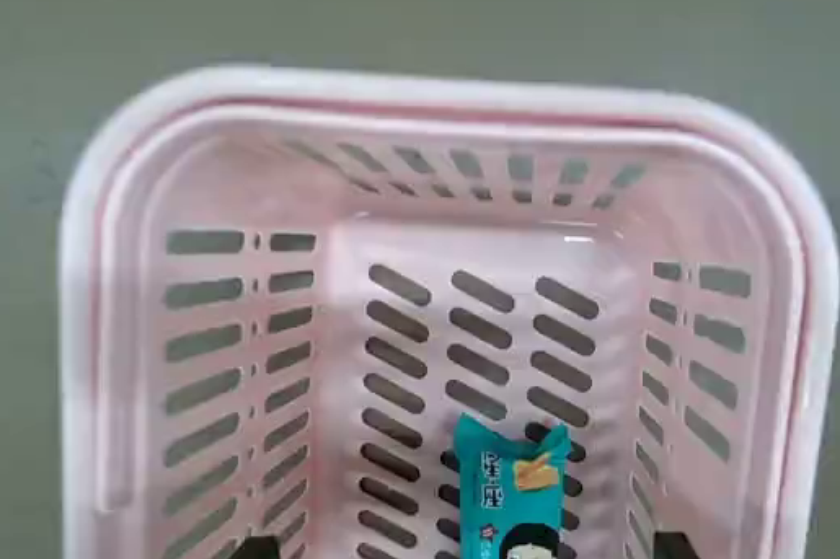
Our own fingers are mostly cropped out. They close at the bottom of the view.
Q1. According to the camera on the gripper, do we move up or down to point at the pink basket at (x=318, y=264)?
A1. Up

Q2. How far am I from the teal packet at (x=511, y=481), measured at the fingertips?
A2. ~5.1 inches

Q3. How far is the pink basket at (x=318, y=264) laterally from where the fingertips are?
A3. Left 3.2 inches

Q4. What distance along the pointing axis separates the jaws from the pink basket at (x=318, y=264)?
A4. ~5.9 inches

